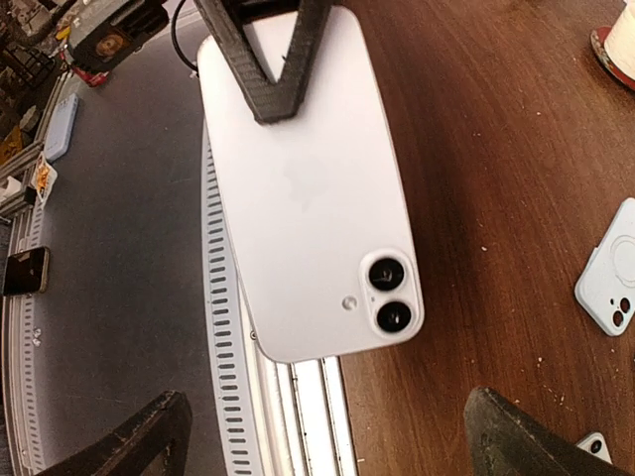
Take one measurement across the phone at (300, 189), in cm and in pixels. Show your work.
Physical size ≈ 6.8 cm
Opposite edges: (223, 206), (397, 168)
Apparent size = √((397 − 223)² + (206 − 168)²) = 178 px
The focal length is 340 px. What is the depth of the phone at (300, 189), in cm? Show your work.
Depth = focal length × physical size ÷ apparent size = 340 × 6.8 ÷ 178 = 13.0 cm
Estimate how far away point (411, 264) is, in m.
0.124
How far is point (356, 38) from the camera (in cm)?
12.1
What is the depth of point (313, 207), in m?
0.124
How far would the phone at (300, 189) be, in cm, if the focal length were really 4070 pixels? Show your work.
Depth = focal length × physical size ÷ apparent size = 4070 × 6.8 ÷ 178 = 155.5 cm
